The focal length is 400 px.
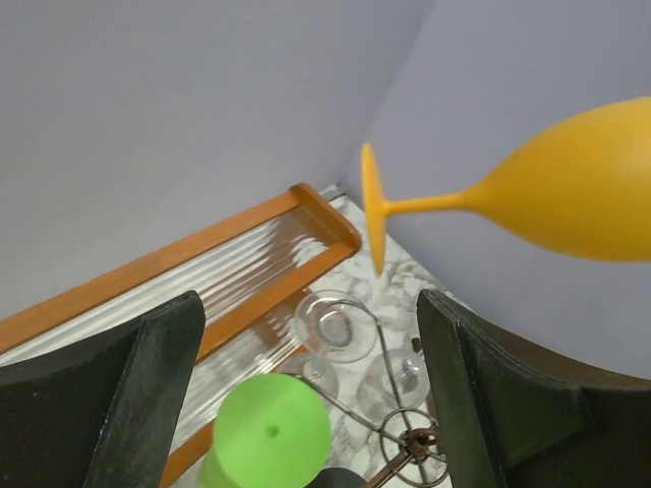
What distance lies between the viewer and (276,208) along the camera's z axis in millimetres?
437

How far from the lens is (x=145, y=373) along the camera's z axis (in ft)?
0.329

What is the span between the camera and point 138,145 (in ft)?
1.557

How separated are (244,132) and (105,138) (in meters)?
0.211

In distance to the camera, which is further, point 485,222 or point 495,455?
point 485,222

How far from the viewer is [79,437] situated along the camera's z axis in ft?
0.242

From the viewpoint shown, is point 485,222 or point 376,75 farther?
point 485,222

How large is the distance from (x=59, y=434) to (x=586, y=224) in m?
0.200

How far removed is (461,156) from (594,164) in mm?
667

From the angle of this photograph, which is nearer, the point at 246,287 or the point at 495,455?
the point at 495,455

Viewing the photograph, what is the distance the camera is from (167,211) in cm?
60.2

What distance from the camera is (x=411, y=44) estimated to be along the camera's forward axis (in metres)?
0.772

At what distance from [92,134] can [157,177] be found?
0.120 metres

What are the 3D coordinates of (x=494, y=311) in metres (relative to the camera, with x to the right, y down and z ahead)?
(0.372, 0.140, 0.893)

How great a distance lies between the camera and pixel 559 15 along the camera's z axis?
61.5cm

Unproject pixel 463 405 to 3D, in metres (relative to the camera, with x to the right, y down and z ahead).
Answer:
(0.034, 0.040, 0.101)

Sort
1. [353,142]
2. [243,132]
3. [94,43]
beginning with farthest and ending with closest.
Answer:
[353,142] → [243,132] → [94,43]

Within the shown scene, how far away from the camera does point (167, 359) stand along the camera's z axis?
113 mm

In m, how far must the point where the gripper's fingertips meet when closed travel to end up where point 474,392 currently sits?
0.071

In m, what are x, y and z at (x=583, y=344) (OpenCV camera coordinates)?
(0.510, 0.190, 0.792)

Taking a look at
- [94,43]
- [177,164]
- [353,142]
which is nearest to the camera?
[94,43]

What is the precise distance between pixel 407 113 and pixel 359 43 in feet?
0.758

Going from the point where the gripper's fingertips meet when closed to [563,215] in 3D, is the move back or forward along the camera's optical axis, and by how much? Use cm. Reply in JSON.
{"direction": "forward", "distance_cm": 3.2}

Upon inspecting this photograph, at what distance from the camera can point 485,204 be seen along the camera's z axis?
0.658 ft

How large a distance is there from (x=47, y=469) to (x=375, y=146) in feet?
2.993

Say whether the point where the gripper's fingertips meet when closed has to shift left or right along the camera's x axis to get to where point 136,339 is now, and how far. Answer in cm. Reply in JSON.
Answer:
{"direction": "left", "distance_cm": 4.0}

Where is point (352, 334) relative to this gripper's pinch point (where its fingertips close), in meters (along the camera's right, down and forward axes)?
(0.026, 0.050, 0.172)
